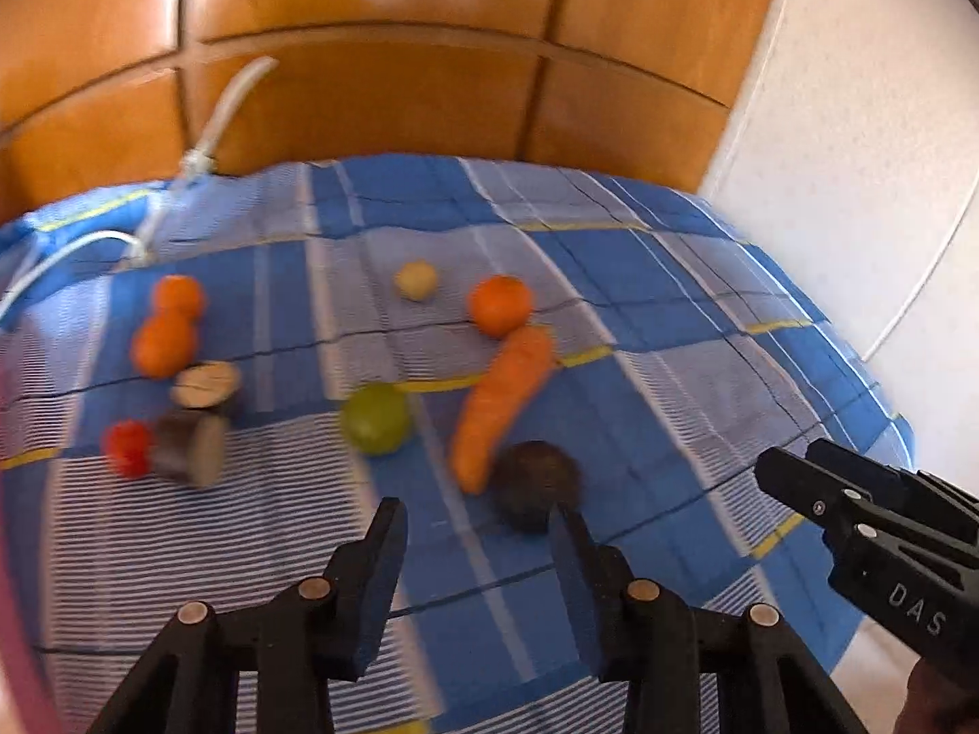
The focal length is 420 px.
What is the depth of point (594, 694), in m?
0.132
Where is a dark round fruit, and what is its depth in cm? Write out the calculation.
Pixel: (535, 482)
Opposite edges: (495, 511), (570, 456)
Size in the image = √((570 - 495)² + (511 - 456)²) = 93 px
Real size ≈ 4.1 cm
Distance from the camera = focal length × real size / size in the image = 420 × 4.1 / 93 = 18.5 cm
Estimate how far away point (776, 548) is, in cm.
18.4
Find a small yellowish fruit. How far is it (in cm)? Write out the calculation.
Pixel: (415, 279)
Opposite edges: (399, 291), (435, 268)
Size in the image = √((435 - 399)² + (291 - 268)²) = 43 px
Real size ≈ 2.7 cm
Distance from the camera = focal length × real size / size in the image = 420 × 2.7 / 43 = 26.4 cm
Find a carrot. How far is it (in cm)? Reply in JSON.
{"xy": [500, 393], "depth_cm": 20.2}
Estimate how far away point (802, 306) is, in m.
0.396
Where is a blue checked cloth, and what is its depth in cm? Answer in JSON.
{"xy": [650, 401], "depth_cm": 24.0}
